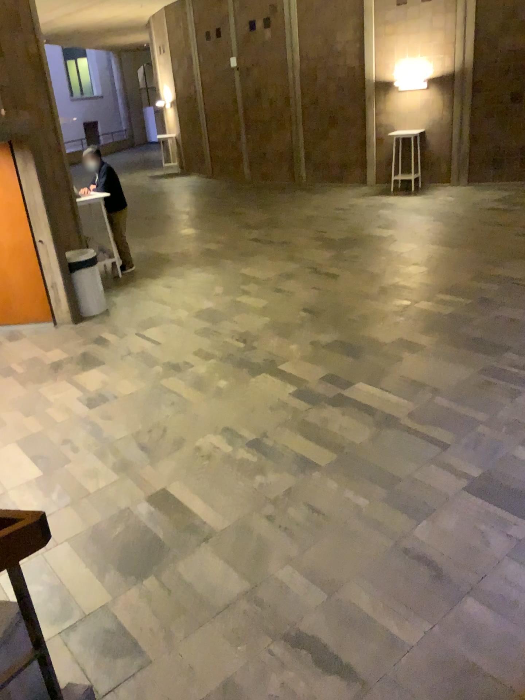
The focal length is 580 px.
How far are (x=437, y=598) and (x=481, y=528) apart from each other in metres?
0.56

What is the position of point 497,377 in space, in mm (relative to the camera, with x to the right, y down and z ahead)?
(1878, 278, 4625)

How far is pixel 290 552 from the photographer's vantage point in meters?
3.12

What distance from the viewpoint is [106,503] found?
3.63m

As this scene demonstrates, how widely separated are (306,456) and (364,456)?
0.38 m

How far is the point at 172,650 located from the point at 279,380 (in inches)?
102

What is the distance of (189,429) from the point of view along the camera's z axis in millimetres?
4355

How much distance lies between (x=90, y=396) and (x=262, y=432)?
1.62 meters

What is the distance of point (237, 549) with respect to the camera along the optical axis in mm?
3170

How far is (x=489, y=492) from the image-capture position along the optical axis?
11.1ft

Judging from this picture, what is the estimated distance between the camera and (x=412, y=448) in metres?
3.87

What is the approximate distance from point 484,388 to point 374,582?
2.15m

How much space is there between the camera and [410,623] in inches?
104

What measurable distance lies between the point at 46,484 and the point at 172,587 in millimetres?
1370

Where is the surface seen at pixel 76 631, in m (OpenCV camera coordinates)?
(-0.87, 1.37, 2.75)

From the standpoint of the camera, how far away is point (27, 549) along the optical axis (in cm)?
200

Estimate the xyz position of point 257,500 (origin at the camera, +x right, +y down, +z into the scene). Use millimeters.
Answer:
(-26, 962, 3541)

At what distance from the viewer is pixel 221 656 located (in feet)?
8.49
